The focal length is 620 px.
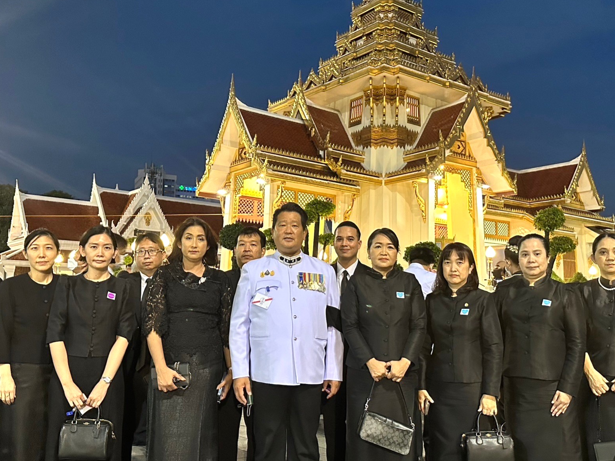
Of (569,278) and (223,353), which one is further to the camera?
(569,278)

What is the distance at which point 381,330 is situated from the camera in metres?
4.06

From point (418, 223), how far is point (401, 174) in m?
1.70

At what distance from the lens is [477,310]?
4.02 metres

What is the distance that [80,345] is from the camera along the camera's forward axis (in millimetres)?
3850

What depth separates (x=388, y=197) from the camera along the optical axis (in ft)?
68.1

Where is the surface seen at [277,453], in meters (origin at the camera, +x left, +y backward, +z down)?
(0.20, -3.99, 1.45)

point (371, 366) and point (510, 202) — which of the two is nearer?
point (371, 366)

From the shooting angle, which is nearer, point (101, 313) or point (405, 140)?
point (101, 313)

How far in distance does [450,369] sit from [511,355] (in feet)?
1.35

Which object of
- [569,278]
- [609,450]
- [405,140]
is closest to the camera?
[609,450]

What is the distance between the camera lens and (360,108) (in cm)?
2243

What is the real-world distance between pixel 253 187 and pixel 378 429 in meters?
16.4

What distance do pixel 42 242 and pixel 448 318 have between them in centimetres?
270

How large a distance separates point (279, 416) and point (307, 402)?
20cm

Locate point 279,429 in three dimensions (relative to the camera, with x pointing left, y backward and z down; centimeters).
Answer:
(18, -402, 131)

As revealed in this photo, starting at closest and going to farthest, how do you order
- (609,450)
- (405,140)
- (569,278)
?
(609,450), (405,140), (569,278)

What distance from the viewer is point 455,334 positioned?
13.2 ft

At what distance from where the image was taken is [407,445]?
3.87 meters

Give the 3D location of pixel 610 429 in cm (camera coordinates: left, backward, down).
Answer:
(-197, -397, 130)

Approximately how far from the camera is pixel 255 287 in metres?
4.11

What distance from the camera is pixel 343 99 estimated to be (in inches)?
916

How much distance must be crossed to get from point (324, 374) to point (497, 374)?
44.6 inches
